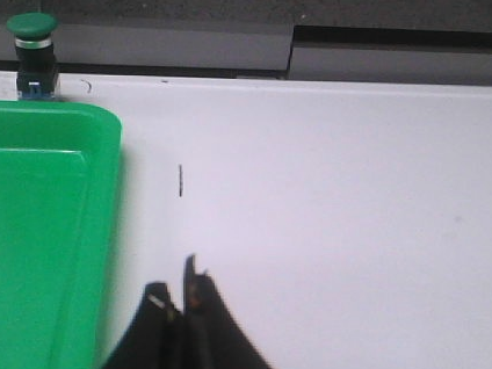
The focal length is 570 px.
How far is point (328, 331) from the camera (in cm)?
29.5
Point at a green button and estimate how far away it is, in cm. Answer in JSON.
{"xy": [28, 24], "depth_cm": 43.1}
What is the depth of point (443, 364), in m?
0.280
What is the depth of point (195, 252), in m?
0.339
